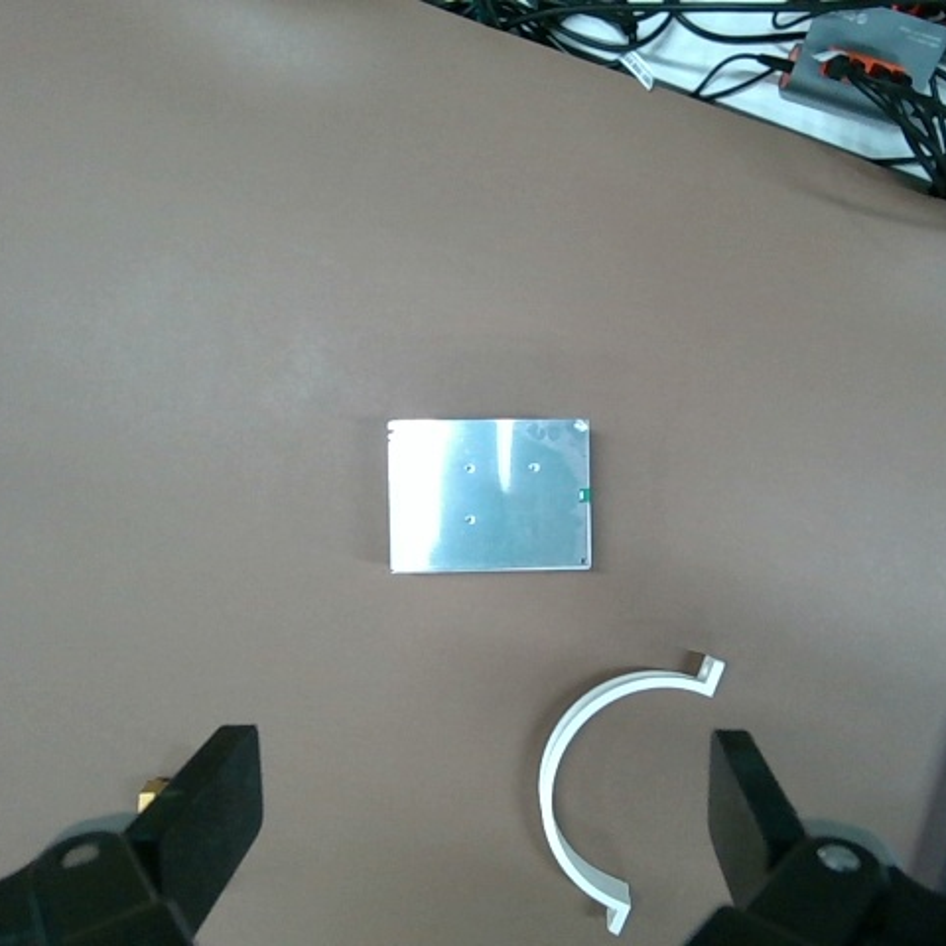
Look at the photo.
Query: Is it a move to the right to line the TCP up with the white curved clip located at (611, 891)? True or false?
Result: True.
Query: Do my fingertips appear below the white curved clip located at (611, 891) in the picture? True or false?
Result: False.
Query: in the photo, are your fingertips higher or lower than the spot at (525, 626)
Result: Lower.
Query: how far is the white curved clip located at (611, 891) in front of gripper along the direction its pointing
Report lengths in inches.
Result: 13.2
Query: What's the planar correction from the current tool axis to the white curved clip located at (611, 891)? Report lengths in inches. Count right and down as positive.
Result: 2.5, 9.8
